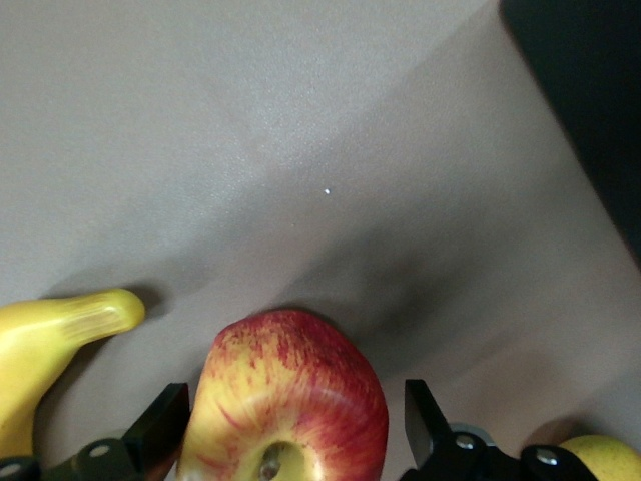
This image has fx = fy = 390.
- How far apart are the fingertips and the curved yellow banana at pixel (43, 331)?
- around 9.9 centimetres
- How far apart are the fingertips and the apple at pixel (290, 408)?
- around 5.7 centimetres
